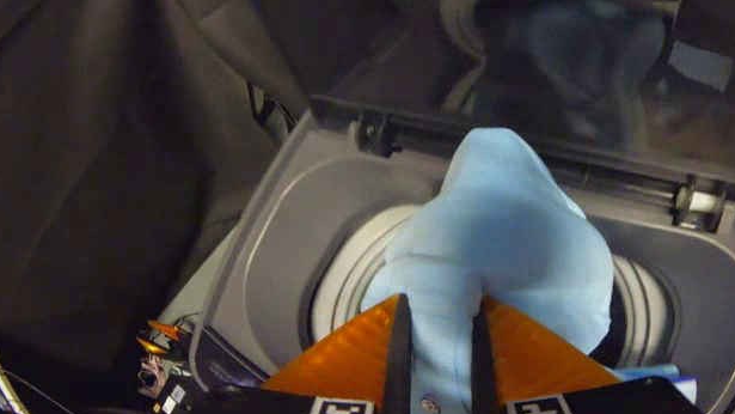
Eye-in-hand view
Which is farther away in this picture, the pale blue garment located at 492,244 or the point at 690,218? the point at 690,218
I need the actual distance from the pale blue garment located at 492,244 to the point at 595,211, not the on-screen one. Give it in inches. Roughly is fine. 4 in
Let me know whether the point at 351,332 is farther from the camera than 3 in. yes
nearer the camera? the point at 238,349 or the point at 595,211 the point at 595,211
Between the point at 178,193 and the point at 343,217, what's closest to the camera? the point at 343,217
